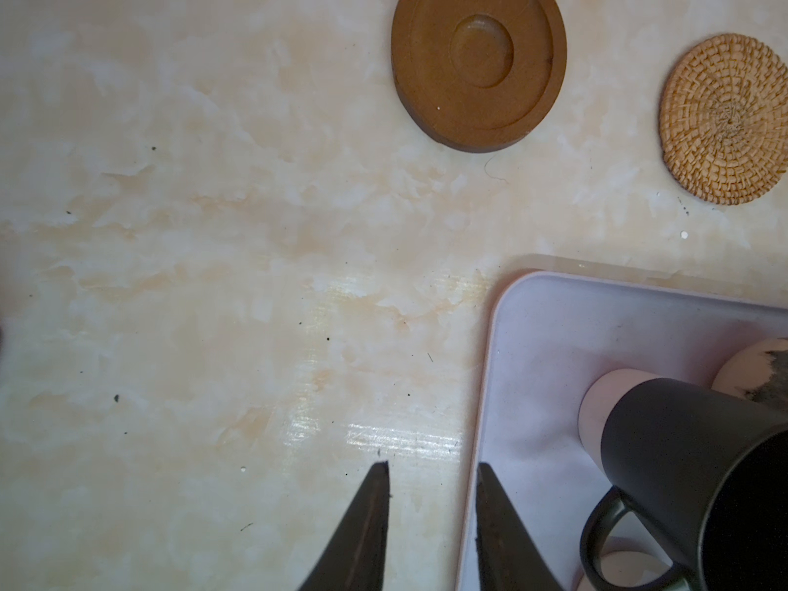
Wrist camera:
Is the tray at (x=574, y=327) still farther away than 5 cm along the line the tool tip is pointing? Answer: yes
What distance is the rattan coaster at (x=729, y=115) from the robot's fingertips? [cm] Answer: 29.7 cm
What is the remaining forward travel for the fingers to reach the brown coaster at (x=479, y=54)? [cm] Answer: 18.4 cm
Is the fingertip distance to the matte black ceramic mug shorter than 40 cm? Answer: yes
To aim the TCP right at the brown coaster at (x=479, y=54), is that up or down in the image? Answer: up
